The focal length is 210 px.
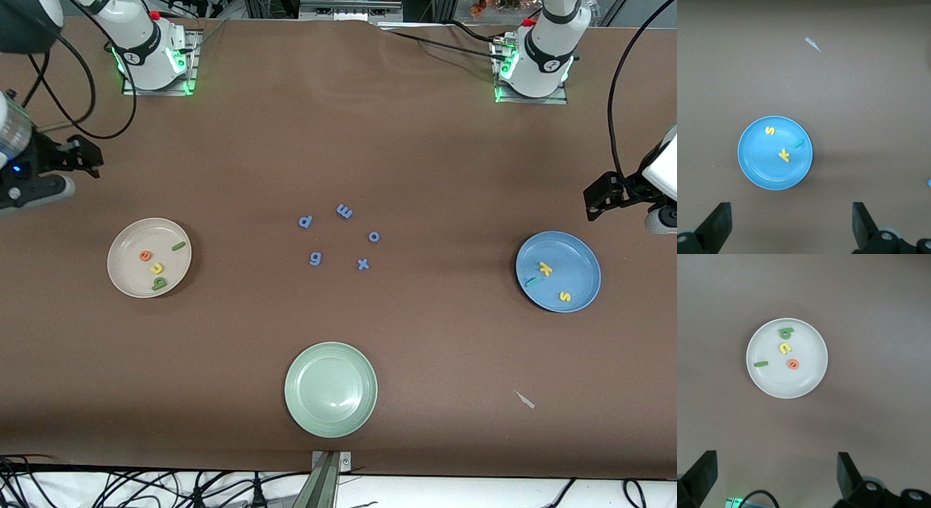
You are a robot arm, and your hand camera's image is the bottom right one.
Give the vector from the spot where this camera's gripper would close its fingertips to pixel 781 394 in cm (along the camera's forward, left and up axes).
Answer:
(36.8, 4.0, 2.4)

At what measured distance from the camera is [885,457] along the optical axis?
0.633m

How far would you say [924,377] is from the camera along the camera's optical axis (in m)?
0.575

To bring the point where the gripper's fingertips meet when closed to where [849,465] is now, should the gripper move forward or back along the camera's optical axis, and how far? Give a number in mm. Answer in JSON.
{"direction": "back", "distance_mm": 35}

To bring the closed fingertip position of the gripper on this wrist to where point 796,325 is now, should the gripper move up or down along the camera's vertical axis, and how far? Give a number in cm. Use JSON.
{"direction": "up", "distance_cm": 19.3}

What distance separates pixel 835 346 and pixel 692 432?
457 mm

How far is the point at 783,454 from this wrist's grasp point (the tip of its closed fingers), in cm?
46.5

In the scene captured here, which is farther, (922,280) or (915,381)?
(915,381)

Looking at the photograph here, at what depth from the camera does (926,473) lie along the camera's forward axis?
0.664 m

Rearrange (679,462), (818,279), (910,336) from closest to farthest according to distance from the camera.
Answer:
(818,279)
(910,336)
(679,462)

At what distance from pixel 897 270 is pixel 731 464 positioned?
0.677 m

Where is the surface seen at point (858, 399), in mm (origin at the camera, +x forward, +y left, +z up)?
(573, -149, -52)

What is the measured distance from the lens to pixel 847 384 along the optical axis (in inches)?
21.99

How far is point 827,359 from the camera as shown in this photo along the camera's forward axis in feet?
1.752

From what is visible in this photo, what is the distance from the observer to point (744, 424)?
0.561 metres

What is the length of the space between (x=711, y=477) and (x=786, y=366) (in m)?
0.402

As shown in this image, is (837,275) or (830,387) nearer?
(837,275)

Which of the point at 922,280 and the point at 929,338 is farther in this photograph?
the point at 929,338

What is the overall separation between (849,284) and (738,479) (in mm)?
623

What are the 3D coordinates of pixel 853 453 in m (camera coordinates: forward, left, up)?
(0.618, -0.147, -0.218)

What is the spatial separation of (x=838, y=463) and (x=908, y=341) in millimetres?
493

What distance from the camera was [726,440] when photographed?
0.569 meters

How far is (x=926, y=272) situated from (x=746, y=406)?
55.6 cm

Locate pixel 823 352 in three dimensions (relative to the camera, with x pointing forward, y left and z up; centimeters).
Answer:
(50.9, -4.7, 7.1)

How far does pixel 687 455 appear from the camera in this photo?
57.1cm

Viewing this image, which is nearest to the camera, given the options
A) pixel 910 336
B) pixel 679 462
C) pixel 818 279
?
pixel 818 279

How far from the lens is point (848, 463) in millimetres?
129
